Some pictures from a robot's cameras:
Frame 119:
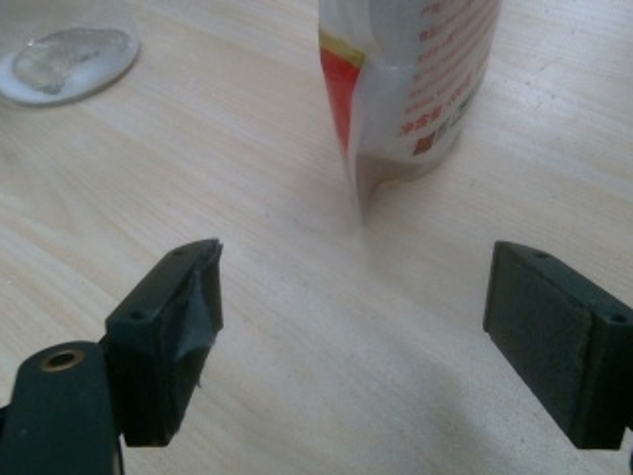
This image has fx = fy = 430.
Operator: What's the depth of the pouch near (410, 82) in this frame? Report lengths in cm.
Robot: 11.9 centimeters
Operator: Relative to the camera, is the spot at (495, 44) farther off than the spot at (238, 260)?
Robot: yes
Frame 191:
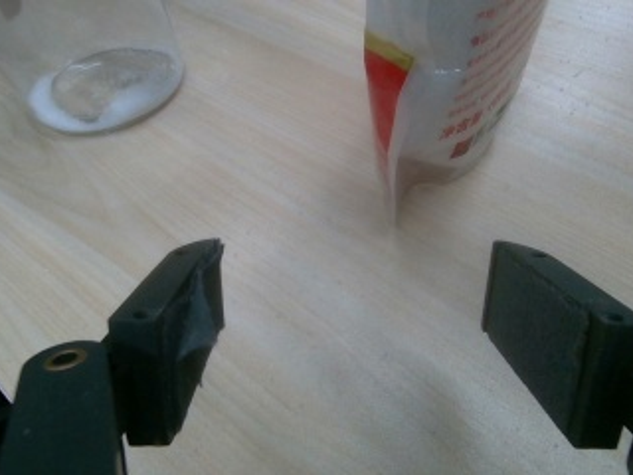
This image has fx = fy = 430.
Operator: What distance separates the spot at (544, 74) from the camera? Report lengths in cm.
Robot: 20.3 centimeters
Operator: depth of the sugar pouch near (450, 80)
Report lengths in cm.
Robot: 11.8 centimeters
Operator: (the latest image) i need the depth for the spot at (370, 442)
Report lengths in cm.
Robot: 12.1 centimeters
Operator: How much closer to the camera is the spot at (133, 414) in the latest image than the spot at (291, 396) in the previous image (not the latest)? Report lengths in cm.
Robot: 5.9 centimeters
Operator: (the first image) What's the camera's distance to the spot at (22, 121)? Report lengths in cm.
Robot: 20.8 centimeters
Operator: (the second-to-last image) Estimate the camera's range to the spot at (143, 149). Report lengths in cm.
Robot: 19.0 centimeters
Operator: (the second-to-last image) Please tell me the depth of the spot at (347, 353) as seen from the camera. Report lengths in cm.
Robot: 13.2 centimeters
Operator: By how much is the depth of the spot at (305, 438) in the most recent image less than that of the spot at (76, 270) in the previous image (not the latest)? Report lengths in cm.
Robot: 3.5 centimeters
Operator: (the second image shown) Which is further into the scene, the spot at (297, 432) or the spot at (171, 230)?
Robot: the spot at (171, 230)
